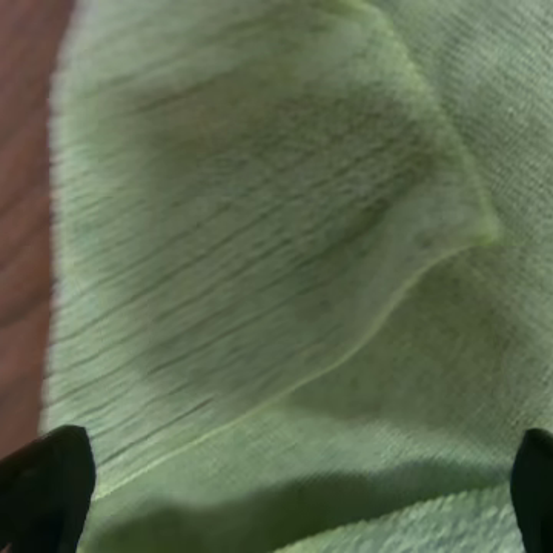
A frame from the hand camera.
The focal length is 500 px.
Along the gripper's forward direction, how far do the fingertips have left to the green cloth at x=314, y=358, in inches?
1.5 in.
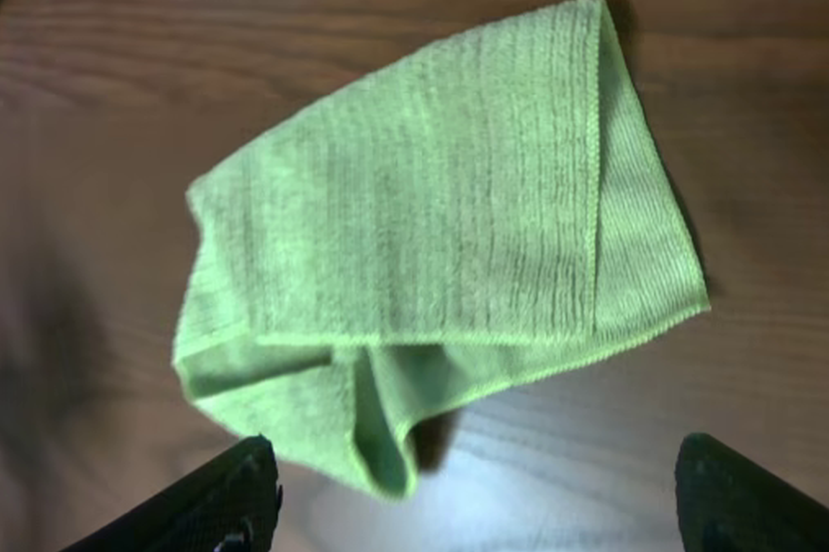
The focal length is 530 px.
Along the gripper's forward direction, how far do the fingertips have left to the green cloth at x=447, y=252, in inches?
6.2 in.
